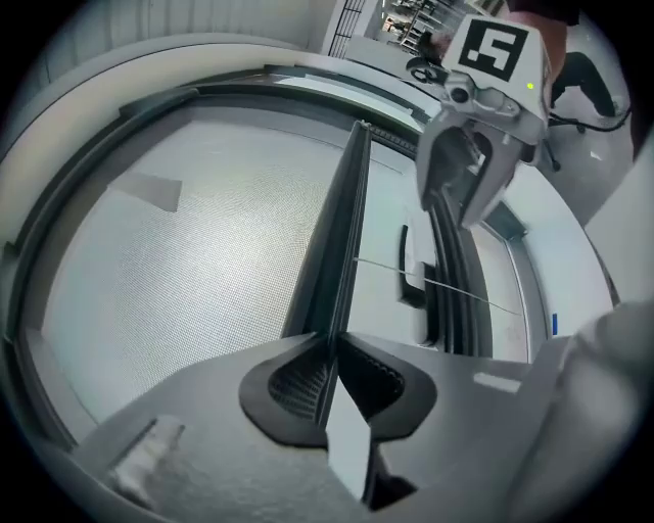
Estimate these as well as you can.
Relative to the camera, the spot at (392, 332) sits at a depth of 182 millimeters.
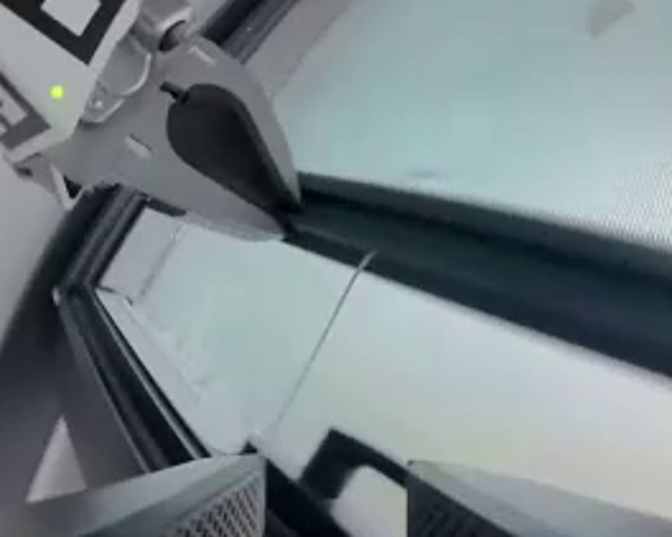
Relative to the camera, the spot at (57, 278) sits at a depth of 422 millimeters.
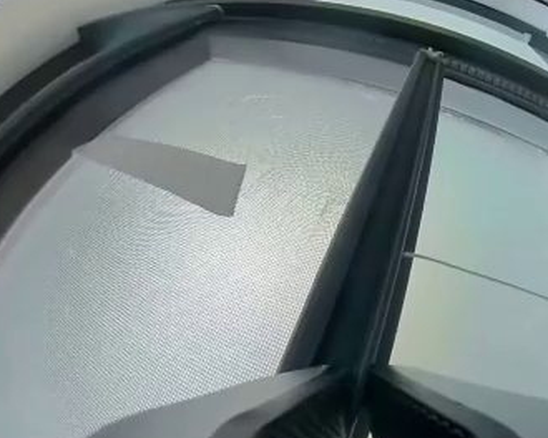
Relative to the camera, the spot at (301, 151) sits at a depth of 295 millimeters.
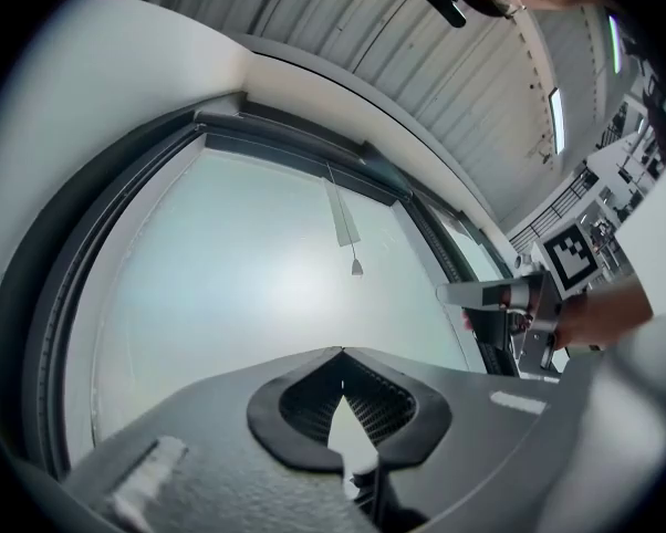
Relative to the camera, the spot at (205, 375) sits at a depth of 148 millimeters.
